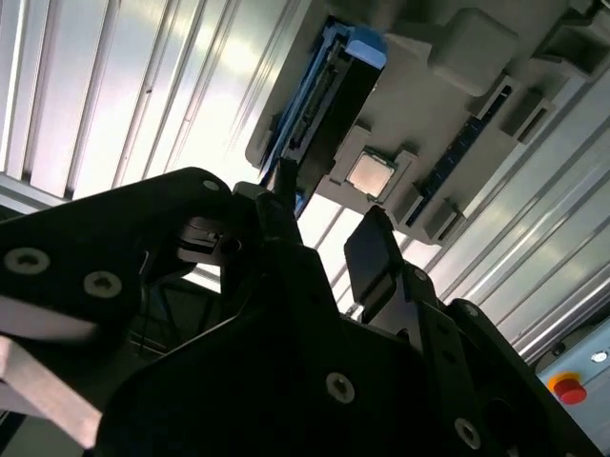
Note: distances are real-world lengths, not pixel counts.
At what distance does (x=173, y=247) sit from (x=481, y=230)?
348mm

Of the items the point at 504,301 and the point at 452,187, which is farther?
the point at 504,301

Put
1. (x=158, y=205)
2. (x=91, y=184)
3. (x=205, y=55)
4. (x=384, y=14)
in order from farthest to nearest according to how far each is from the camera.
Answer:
1. (x=91, y=184)
2. (x=205, y=55)
3. (x=384, y=14)
4. (x=158, y=205)

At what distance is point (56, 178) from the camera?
1.173ft

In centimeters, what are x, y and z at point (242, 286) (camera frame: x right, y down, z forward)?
(-1.7, 1.6, 10.2)

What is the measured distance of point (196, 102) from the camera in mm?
319

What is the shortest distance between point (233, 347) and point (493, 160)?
0.326m

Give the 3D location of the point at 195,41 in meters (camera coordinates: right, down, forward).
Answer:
(-0.085, -0.145, 0.295)

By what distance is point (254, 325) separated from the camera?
8.0 centimetres

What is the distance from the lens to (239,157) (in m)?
0.343

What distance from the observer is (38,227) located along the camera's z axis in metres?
0.073

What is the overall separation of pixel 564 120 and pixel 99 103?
399 mm

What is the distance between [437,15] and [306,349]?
0.289m

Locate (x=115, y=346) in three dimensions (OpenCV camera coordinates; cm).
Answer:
(-3.4, 2.2, 6.8)

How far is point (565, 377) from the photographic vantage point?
421 millimetres

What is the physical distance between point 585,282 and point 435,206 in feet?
0.680

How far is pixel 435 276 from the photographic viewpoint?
1.338 feet

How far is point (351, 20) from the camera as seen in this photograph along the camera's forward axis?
257 millimetres

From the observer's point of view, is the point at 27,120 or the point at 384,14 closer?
the point at 384,14

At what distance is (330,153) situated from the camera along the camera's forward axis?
17.8 centimetres

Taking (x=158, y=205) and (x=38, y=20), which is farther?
(x=38, y=20)

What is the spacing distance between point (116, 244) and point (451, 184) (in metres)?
0.320

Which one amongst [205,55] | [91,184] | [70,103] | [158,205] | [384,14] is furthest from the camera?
[91,184]
